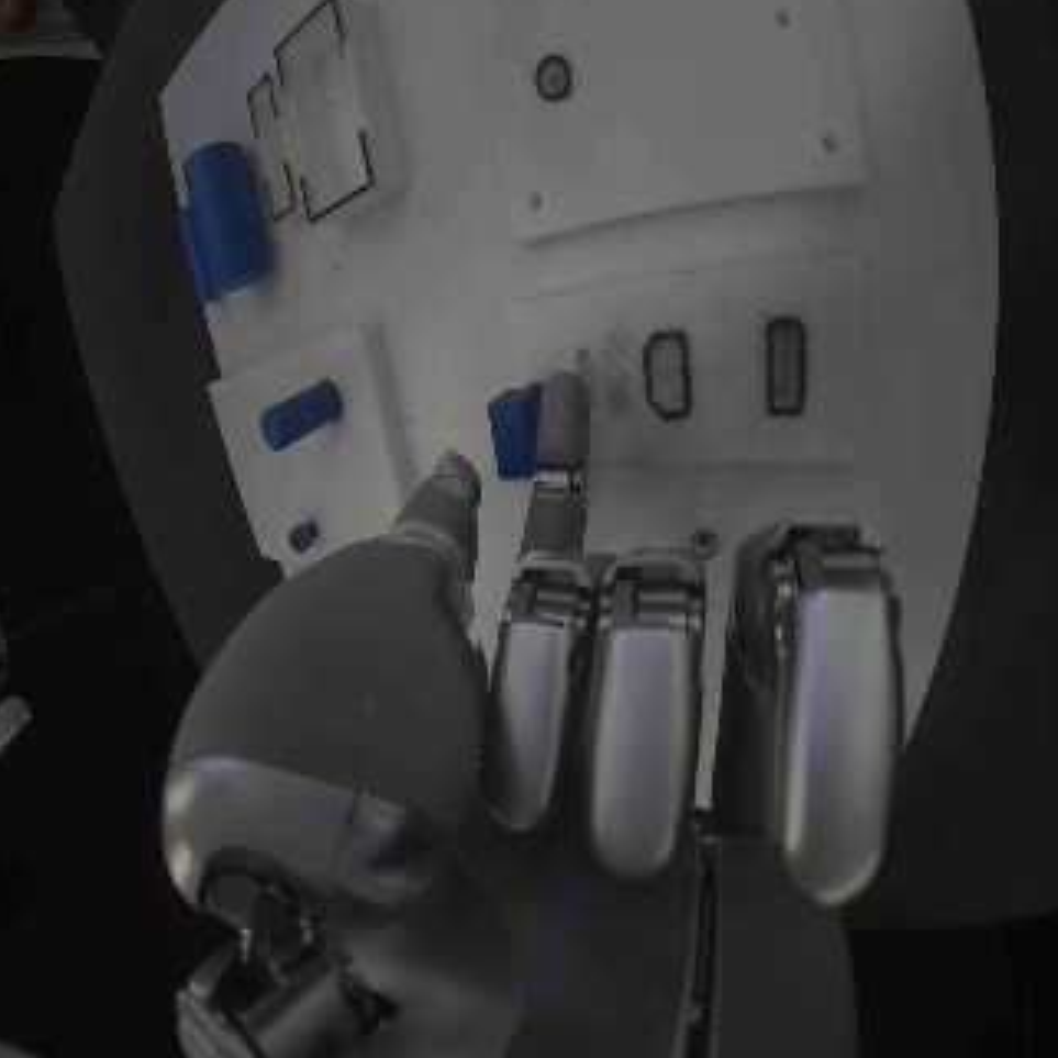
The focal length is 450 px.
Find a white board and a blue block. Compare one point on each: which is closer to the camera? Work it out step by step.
White board: pixel (706, 54), depth ≈ 8.9 cm
Blue block: pixel (225, 235), depth ≈ 19.0 cm
Depths: 8.9 < 19.0
Closer to the camera: white board
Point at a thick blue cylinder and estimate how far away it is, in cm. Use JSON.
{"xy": [318, 407], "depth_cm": 19.6}
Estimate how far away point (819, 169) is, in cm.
8.6
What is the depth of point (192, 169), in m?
0.174
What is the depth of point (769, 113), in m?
0.087
